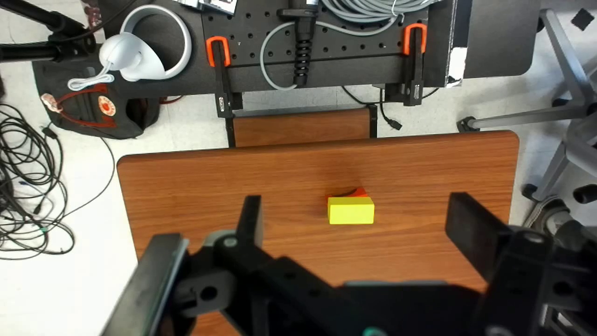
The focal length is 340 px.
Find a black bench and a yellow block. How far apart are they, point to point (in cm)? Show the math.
Black bench: pixel (258, 78), depth ≈ 50.2 cm
Yellow block: pixel (351, 211), depth ≈ 47.1 cm
Offset across the image ≈ 23.2 cm
Depth offset = 50.2 - 47.1 = 3.1 cm
Distance = sqrt(offset across the image^2 + depth offset^2) = sqrt(23.2^2 + 3.1^2) = 23.4 cm
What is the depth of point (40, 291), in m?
1.485
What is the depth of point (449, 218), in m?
0.162
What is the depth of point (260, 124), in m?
1.177
